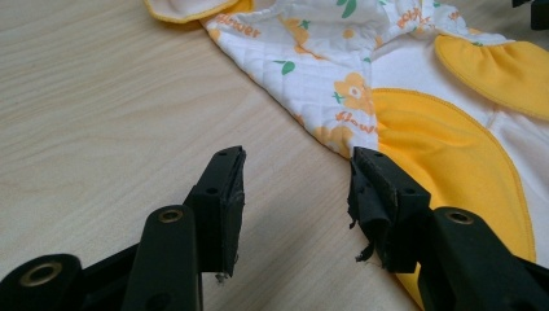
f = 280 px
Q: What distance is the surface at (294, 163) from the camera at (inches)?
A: 5.7 inches.
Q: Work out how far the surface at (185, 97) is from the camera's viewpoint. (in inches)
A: 6.2 inches.
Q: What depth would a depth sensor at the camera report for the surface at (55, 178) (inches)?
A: 4.8 inches.
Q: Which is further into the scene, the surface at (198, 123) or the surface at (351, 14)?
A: The surface at (351, 14).
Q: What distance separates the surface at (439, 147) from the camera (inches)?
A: 5.9 inches.
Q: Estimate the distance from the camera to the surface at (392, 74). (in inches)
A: 7.5 inches.
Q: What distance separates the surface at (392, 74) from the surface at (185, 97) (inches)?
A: 5.3 inches.
